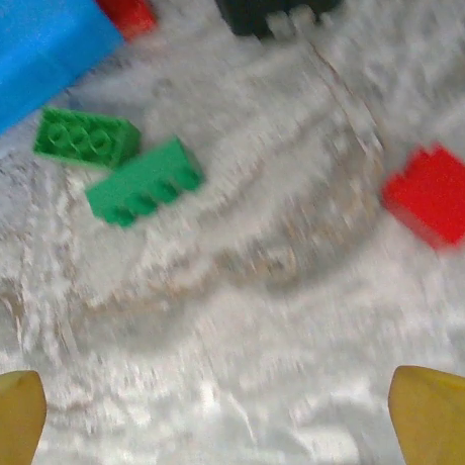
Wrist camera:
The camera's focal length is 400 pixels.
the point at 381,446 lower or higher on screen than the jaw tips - Lower
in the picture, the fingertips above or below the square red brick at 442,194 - Below
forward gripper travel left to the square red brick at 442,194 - 0.10 m
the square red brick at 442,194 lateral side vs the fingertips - Right
